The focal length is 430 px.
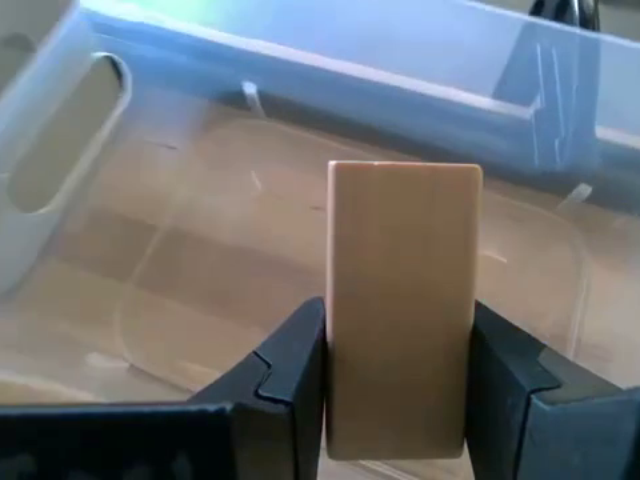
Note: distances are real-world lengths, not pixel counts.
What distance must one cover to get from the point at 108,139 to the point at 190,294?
89 mm

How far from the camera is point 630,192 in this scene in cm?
16.7

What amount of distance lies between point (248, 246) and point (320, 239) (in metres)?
0.032

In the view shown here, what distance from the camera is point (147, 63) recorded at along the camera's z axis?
21.7cm

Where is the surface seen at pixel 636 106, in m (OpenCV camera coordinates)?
(0.100, -0.042, 0.129)

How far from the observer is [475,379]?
0.262 ft

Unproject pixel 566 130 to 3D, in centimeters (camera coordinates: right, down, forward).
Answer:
(9.0, -4.0, 15.3)

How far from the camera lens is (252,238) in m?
0.190

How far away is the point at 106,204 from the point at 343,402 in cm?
16.4

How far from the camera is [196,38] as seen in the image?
196 mm

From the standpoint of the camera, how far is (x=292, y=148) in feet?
0.666

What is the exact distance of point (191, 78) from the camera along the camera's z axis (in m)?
0.208

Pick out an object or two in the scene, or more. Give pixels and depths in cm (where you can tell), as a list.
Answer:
- clear bin [243,254]
- pale bar [403,307]: 8.5 cm

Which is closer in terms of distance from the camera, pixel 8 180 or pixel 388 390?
pixel 388 390

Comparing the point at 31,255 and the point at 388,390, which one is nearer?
the point at 388,390

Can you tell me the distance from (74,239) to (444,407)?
183 millimetres

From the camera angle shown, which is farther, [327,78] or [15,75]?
[327,78]

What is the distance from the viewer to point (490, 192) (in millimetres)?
187
